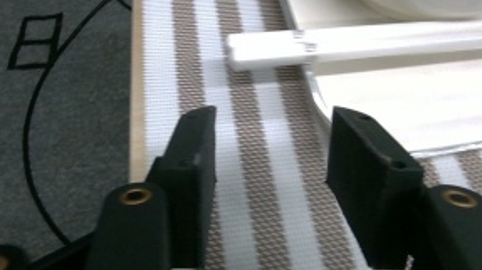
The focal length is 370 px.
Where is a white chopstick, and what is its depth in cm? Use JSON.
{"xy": [293, 47], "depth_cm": 14.6}
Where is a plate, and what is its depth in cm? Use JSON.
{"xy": [455, 101], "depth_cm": 16.6}
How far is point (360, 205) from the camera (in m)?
0.082
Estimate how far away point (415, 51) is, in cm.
15.4
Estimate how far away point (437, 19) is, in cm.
16.1
